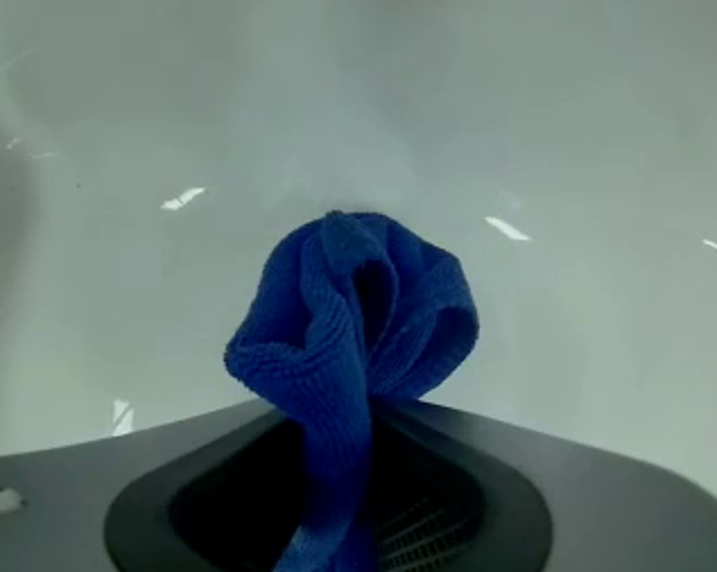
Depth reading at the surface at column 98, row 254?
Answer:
Approx. 13.3 centimeters
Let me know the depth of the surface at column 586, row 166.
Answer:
Approx. 15.4 centimeters
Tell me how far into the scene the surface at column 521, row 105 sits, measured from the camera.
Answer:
Approx. 15.0 centimeters
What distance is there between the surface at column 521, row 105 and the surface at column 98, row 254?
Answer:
Approx. 22.1 centimeters
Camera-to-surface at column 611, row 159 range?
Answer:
Approx. 15.6 centimeters
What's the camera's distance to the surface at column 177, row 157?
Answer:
Approx. 13.4 centimeters
